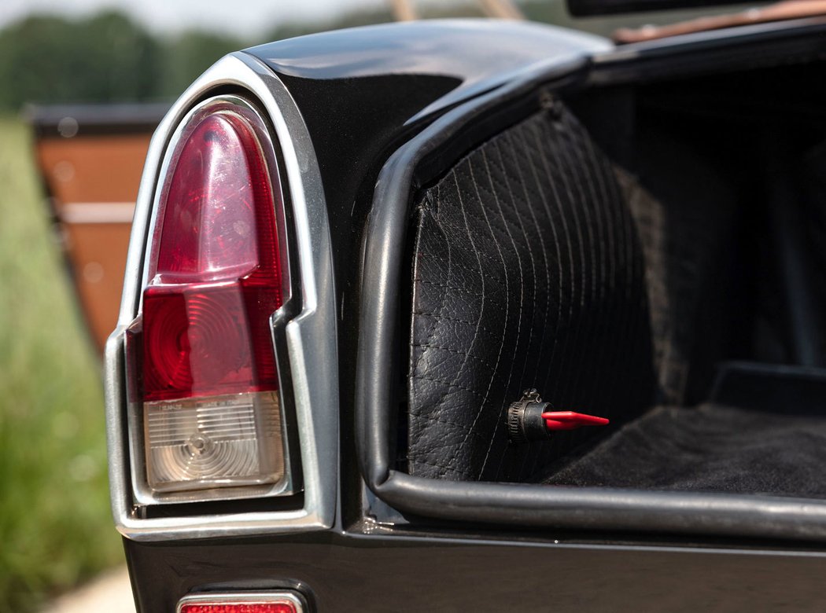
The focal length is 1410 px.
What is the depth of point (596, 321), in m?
1.196
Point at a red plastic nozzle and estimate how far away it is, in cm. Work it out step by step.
Location: (571, 420)
Edges: (542, 417), (607, 420)
Apparent size = sqrt((607 - 542)**2 + (420 - 417)**2) = 65 px
Real size ~ 4.4 cm
Depth = focal length * real size / apparent size = 1410 * 4.4 / 65 = 95.4 cm
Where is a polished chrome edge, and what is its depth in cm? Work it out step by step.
Location: (299, 332)
Edges: (236, 534), (256, 59)
Apparent size = sqrt((256 - 236)**2 + (534 - 59)**2) = 475 px
Real size ~ 30.3 cm
Depth = focal length * real size / apparent size = 1410 * 30.3 / 475 = 89.9 cm
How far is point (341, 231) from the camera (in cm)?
92.1
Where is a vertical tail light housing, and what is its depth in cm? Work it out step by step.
Location: (213, 314)
Edges: (197, 499), (226, 97)
Apparent size = sqrt((226 - 197)**2 + (499 - 97)**2) = 403 px
Real size ~ 25.8 cm
Depth = focal length * real size / apparent size = 1410 * 25.8 / 403 = 90.3 cm
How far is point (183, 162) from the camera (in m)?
0.928
